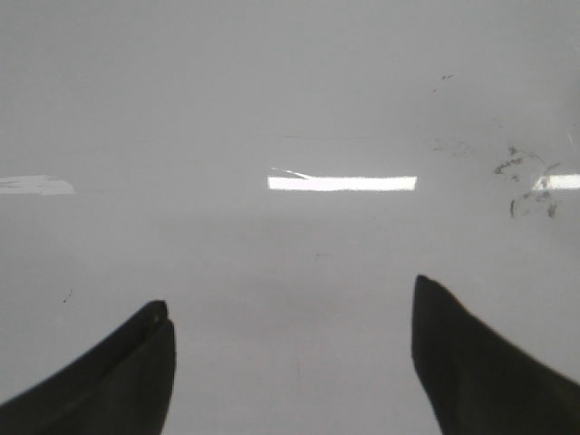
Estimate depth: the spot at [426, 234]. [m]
0.371 metres
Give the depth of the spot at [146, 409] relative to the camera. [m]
0.097 metres
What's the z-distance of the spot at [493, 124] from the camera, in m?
0.368 metres
